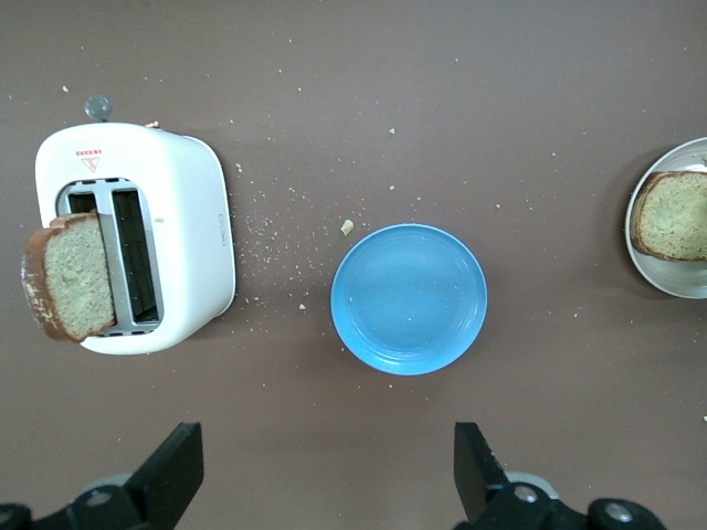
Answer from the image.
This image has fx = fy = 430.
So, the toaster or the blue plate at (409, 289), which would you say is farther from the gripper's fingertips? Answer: blue plate
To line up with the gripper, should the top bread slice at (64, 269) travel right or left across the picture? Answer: right
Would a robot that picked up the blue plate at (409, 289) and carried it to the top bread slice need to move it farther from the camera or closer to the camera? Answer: closer
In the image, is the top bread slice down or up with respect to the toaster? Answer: down
